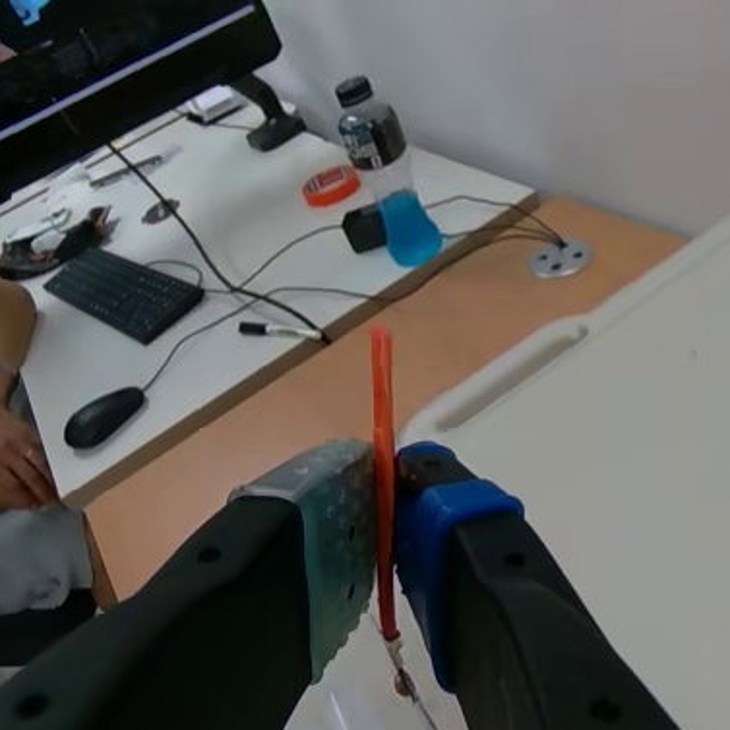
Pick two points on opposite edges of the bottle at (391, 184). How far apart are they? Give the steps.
Real size ~ 22.0 cm
Opposite edges: (350, 79), (423, 262)
Apparent size = sqrt((423 - 350)**2 + (262 - 79)**2) = 197 px
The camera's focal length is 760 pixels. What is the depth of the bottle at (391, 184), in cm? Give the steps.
Distance = focal length * real size / apparent size = 760 * 22.0 / 197 = 84.9 cm
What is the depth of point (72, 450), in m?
0.882
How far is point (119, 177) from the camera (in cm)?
152.1
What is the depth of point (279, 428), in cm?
81.0
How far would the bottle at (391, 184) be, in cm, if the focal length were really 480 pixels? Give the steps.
Distance = focal length * real size / apparent size = 480 * 22.0 / 197 = 53.6 cm
